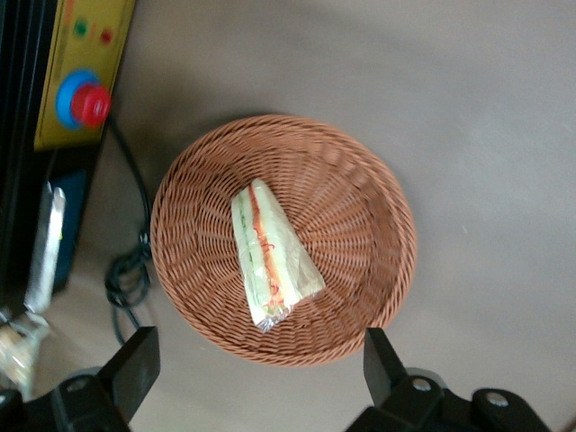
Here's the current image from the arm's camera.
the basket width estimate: 290 mm
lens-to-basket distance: 389 mm
